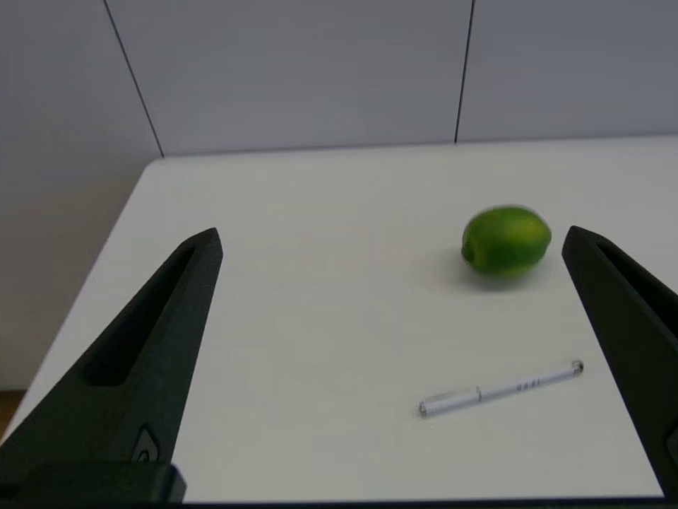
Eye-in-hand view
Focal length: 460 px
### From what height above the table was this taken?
approx. 0.333 meters

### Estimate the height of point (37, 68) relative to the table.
approx. 0.127 meters

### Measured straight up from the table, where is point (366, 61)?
approx. 0.114 meters

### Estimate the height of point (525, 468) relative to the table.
approx. 0.000 meters

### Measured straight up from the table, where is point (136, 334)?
approx. 0.264 meters

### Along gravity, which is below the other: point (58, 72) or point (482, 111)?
point (482, 111)

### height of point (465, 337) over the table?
approx. 0.000 meters

